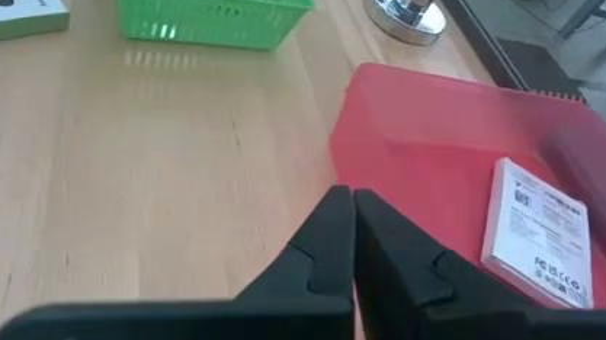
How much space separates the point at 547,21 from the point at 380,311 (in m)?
3.623

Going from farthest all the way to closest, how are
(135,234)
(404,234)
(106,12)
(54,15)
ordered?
1. (106,12)
2. (54,15)
3. (135,234)
4. (404,234)

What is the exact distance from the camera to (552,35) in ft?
9.811

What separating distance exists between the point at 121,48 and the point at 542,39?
3.112 metres

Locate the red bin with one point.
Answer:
(414, 192)

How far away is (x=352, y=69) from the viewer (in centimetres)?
43.6

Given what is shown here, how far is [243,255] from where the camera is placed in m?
0.282

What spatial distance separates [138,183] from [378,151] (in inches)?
5.74

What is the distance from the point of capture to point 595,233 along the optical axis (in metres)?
0.411

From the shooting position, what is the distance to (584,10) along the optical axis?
9.792 ft

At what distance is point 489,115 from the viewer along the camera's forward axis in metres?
0.402

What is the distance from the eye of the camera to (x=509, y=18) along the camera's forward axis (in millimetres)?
2918

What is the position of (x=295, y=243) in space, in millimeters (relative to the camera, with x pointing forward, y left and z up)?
(76, 1, -11)

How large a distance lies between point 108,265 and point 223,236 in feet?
0.212

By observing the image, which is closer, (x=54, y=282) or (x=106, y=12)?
(x=54, y=282)

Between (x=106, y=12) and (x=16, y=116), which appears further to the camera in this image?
(x=106, y=12)

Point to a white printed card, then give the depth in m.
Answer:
(539, 231), 0.369 m

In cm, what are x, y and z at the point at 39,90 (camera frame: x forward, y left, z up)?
(29.5, 16.5, 5.0)

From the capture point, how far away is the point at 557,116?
1.385ft
